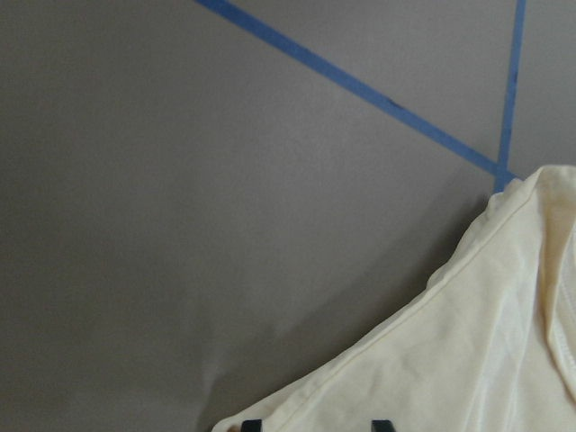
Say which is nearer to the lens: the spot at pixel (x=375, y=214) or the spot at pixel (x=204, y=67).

It looks like the spot at pixel (x=204, y=67) is nearer.

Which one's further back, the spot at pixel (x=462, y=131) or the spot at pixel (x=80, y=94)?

The farther one is the spot at pixel (x=462, y=131).

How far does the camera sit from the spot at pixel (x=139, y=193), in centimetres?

18.2 centimeters, roughly.

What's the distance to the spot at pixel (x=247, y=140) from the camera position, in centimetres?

Depth: 20.8 centimeters.

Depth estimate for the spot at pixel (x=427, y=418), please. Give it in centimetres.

Depth: 21.4 centimeters.

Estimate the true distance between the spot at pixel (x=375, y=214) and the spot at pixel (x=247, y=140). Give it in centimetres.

Best guess: 8.4 centimeters.

